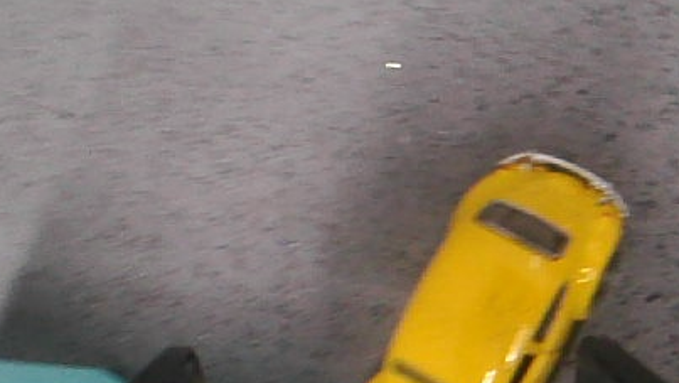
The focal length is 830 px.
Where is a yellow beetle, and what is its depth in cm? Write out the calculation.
Pixel: (509, 282)
Edges: (413, 295), (553, 369)
Size in the image = √((553 - 413)² + (369 - 295)²) = 158 px
True size ≈ 4.5 cm
Distance from the camera = focal length · true size / size in the image = 830 · 4.5 / 158 = 23.6 cm
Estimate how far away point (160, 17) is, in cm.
31.6
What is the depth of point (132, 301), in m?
0.30
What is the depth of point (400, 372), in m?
0.23
